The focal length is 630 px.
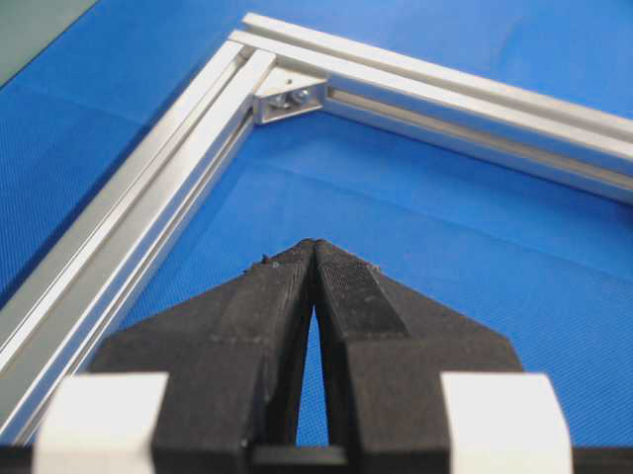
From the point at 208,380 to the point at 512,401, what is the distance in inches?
1.31

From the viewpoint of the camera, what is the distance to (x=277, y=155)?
0.981 ft

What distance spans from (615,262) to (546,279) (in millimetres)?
34

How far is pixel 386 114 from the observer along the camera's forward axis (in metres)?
0.30

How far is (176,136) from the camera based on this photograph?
0.27 metres

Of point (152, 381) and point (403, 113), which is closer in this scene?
point (152, 381)

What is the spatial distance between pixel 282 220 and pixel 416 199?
62mm

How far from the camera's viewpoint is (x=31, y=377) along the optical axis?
0.20 metres

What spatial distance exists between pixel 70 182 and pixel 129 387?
23.5 cm

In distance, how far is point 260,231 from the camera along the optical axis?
27.0 cm

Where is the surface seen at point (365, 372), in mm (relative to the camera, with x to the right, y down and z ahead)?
(7, 16, 72)

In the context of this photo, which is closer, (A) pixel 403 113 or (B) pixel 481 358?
(B) pixel 481 358

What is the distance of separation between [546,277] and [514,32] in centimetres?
18.0

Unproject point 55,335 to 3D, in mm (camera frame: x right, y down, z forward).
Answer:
(-85, 35, 213)

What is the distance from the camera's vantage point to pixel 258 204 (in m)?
0.28

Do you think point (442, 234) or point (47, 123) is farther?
point (47, 123)

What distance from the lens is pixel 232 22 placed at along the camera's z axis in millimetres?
367

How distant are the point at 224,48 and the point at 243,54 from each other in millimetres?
10

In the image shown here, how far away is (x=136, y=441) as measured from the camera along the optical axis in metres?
0.06

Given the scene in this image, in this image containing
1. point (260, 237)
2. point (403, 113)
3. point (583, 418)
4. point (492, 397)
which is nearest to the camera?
point (492, 397)

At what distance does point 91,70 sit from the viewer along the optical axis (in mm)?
334

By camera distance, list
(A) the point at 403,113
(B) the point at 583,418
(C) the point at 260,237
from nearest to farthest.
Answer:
(B) the point at 583,418 → (C) the point at 260,237 → (A) the point at 403,113

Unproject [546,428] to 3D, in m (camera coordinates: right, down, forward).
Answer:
(0.025, 0.020, 0.064)
